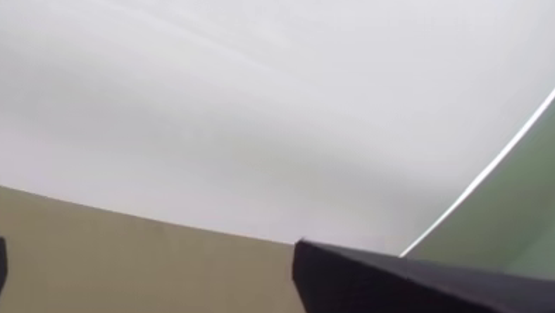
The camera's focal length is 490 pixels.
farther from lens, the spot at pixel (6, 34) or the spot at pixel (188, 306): the spot at pixel (188, 306)
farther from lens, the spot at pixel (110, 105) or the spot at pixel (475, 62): the spot at pixel (475, 62)
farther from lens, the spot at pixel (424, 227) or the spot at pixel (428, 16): the spot at pixel (424, 227)
